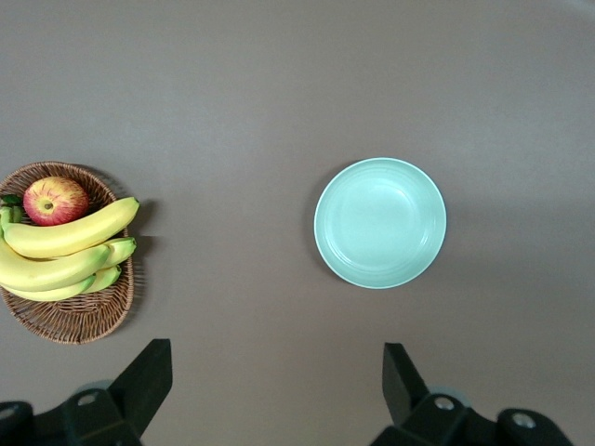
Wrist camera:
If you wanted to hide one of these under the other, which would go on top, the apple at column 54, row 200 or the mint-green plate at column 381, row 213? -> the mint-green plate
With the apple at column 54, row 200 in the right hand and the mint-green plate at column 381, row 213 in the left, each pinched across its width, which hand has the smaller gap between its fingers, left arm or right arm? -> right arm
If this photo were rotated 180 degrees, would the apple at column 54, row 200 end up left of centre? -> no
